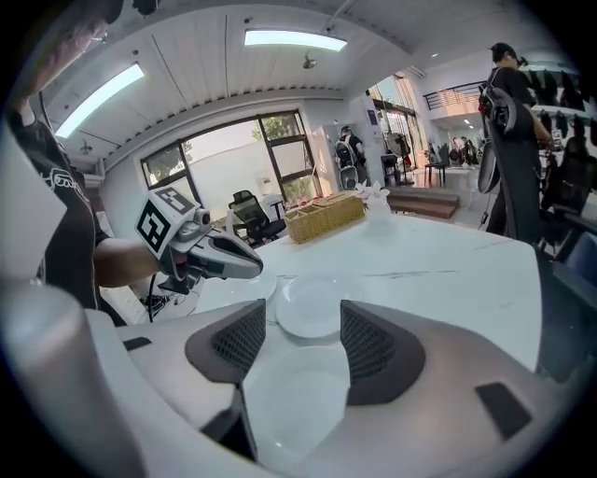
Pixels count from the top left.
is point x=244, y=219 behind point x=245, y=265 depth-wise
Yes or no?
Yes.
is point x=318, y=136 behind point x=295, y=271 depth-wise
Yes or no?
Yes.
is point x=201, y=133 behind point x=271, y=355 depth-wise
Yes or no?
Yes.
How far back from the lens is point x=193, y=180, in m?
2.31 meters.
Kindly provide the distance between point x=201, y=133 and point x=193, y=180. I need it in m.
0.98 meters.
